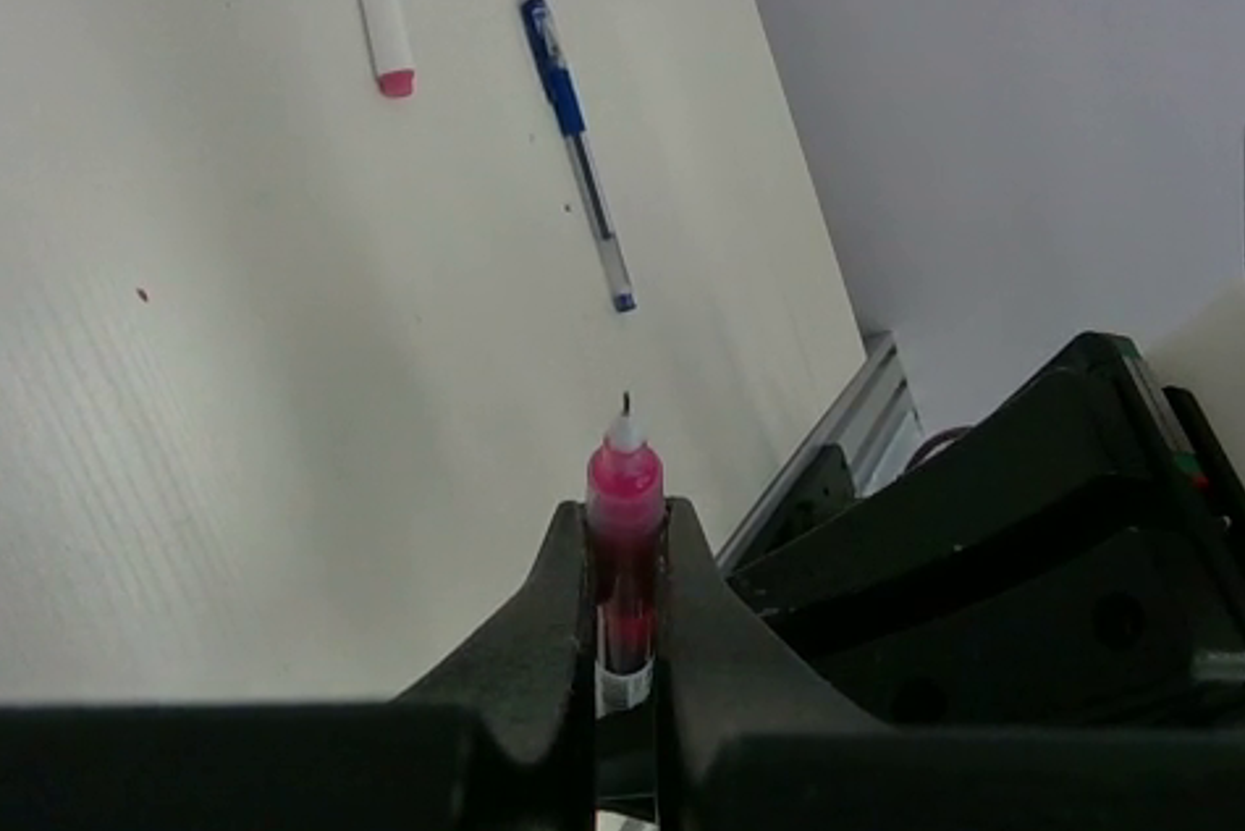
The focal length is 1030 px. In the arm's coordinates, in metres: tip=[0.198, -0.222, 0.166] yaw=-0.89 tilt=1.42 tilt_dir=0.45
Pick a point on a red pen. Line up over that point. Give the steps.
Red pen: pixel (625, 473)
Spot straight below the gripper: (38, 639)
Offset right in the image ≈ -0.025 m (as if seen from straight overhead; perspective puts the point's pixel right of the landing spot)
Offset up in the image ≈ -0.003 m
Image right, in the arm's axes = (cos(yaw), sin(yaw)) = (cos(-0.89), sin(-0.89)) = (0.629, -0.777)
Image up, in the arm's axes = (-sin(yaw), cos(yaw)) = (0.777, 0.629)
Move = offset right × image right + offset up × image up = -0.025 × (0.629, -0.777) + (-0.003) × (0.777, 0.629) = (-0.018, 0.018) m
Goal = tip + move = (0.198, -0.222) + (-0.018, 0.018) = (0.180, -0.204) m
Length of the move = √((-0.018)² + 0.018²) = 0.025 m
Lined up before the move (within 0.02 m)? 0.025 ≥ 0.02, so no
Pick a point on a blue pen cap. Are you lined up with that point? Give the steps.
Blue pen cap: pixel (536, 14)
Spot straight below the gripper: (38, 639)
Offset right in the image ≈ 0.149 m
Offset up in the image ≈ 0.298 m
Image right, in the arm's axes = (cos(yaw), sin(yaw)) = (cos(-0.89), sin(-0.89)) = (0.629, -0.777)
Image up, in the arm's axes = (-sin(yaw), cos(yaw)) = (0.777, 0.629)
Move = offset right × image right + offset up × image up = 0.149 × (0.629, -0.777) + 0.298 × (0.777, 0.629) = (0.325, 0.072) m
Goal = tip + move = (0.198, -0.222) + (0.325, 0.072) = (0.523, -0.150) m
Length of the move = √(0.325² + 0.072²) = 0.333 m
Lined up (within 0.02 m)? 0.333 ≥ 0.02, so no
